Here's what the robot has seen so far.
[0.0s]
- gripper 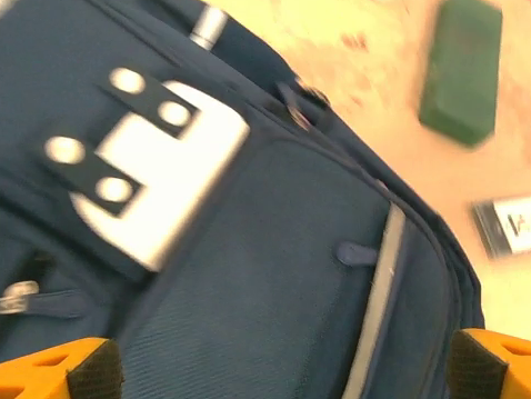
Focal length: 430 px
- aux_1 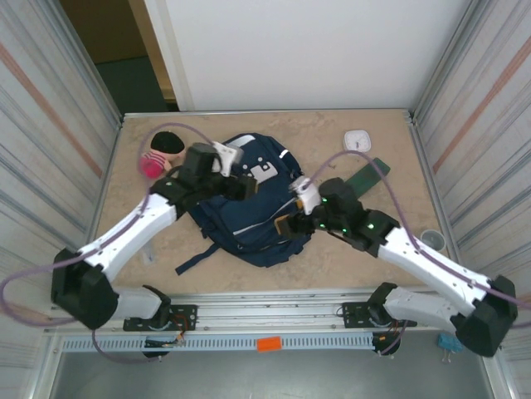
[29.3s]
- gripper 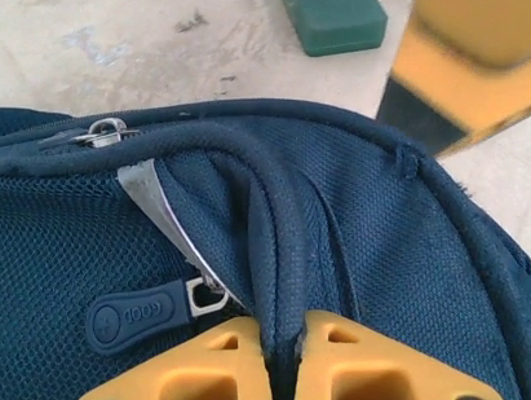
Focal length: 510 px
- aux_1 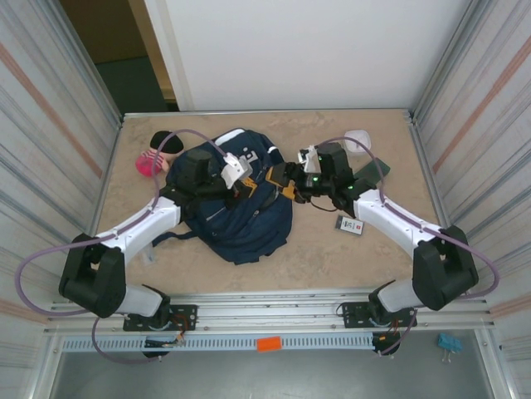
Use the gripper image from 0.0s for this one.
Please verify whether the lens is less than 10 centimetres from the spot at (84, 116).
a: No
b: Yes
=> a
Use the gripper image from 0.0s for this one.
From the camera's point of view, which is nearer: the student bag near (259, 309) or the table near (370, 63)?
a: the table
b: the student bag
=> b
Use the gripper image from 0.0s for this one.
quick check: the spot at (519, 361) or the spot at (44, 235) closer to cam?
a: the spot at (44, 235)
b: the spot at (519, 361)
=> b
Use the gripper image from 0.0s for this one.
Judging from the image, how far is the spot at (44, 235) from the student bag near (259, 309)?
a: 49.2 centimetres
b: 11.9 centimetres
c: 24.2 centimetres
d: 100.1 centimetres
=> b
